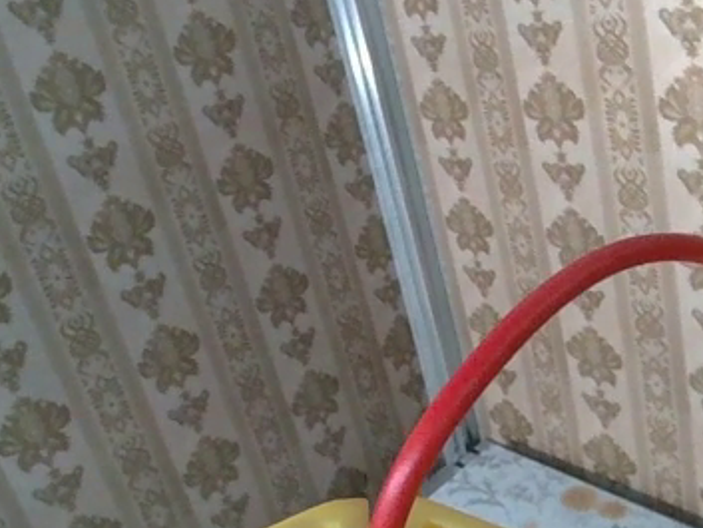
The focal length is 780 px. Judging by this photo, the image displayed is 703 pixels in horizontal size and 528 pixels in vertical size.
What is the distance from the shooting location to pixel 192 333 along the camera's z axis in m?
0.785

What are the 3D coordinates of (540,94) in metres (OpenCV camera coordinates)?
(0.178, -0.159, 0.724)

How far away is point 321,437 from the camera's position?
91.0 cm

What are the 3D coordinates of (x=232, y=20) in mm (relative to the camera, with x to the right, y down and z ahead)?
(-117, -239, 759)

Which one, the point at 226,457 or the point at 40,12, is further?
the point at 226,457

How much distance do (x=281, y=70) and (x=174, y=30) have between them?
124mm

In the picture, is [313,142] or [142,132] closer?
[142,132]

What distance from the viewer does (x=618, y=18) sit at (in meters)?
0.630

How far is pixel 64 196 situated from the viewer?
0.687m

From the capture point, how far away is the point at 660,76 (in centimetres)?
62.4

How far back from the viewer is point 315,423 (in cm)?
90.3

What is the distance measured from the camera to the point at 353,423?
3.078 feet

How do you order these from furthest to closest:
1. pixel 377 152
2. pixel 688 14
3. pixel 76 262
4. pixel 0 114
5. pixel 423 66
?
pixel 377 152
pixel 423 66
pixel 76 262
pixel 0 114
pixel 688 14

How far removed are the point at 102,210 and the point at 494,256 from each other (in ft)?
1.373

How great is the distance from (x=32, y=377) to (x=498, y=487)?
1.727 feet

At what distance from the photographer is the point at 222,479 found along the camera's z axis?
2.735 feet

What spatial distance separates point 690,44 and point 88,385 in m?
0.595

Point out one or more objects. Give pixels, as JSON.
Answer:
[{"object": "red cable", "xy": [618, 264]}]
